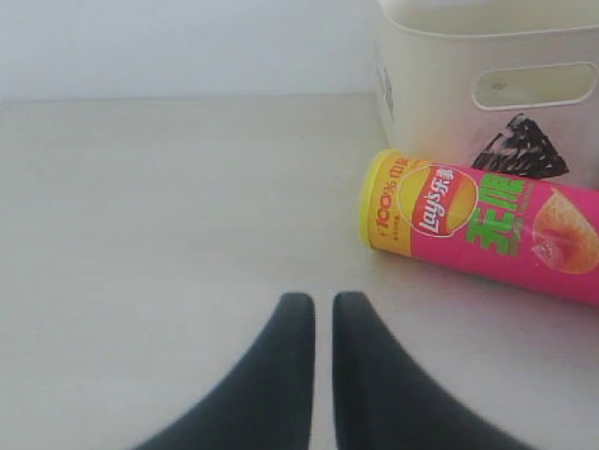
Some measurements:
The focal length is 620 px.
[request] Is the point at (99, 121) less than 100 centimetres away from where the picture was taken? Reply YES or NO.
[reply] YES
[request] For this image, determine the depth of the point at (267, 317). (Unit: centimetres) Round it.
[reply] It's 41 centimetres away.
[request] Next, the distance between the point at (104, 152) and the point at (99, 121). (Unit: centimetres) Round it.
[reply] Close to 8 centimetres.
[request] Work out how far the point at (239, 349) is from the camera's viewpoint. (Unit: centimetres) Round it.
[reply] The camera is 39 centimetres from the point at (239, 349).
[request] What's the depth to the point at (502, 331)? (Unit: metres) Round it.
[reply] Estimated at 0.38 metres.
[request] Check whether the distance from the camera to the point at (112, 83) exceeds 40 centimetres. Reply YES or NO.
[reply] YES
